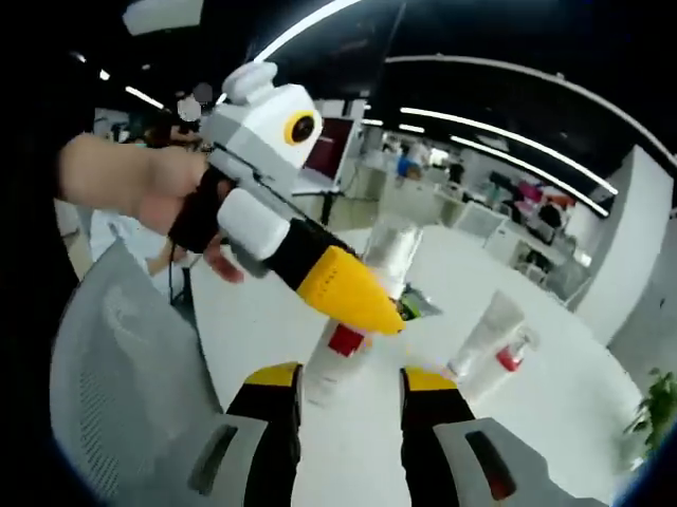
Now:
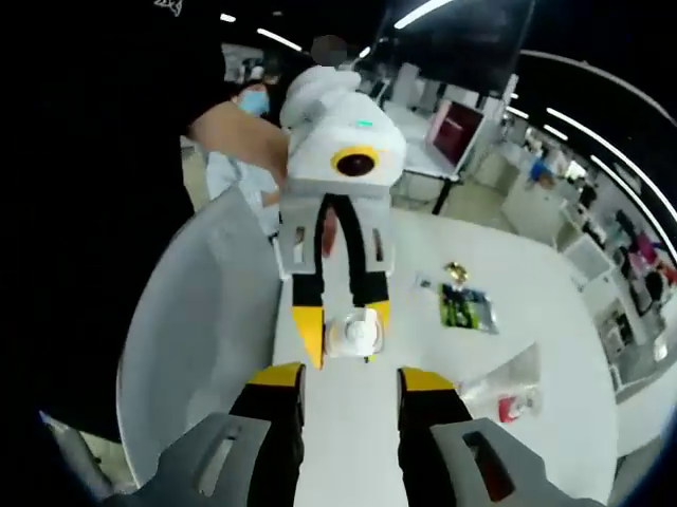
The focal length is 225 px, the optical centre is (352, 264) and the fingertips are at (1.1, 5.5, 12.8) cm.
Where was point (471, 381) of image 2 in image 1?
[458, 358]
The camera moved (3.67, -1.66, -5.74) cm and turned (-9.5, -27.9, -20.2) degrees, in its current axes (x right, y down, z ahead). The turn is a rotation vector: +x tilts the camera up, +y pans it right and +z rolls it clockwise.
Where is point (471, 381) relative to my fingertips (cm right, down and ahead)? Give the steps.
In image 1: (458, 358)
Lens distortion: too large to triangulate
Depth by eye ≈ 24.3 cm
Right of the camera ≈ 16.0 cm
Down from the camera ≈ 15.9 cm
From the fingertips = (right, down, depth) − fingertips = (16.0, 15.9, 24.3) − (1.1, 5.5, 12.8) = (14.9, 10.4, 11.5) cm
Is that point where the fingertips would close? no
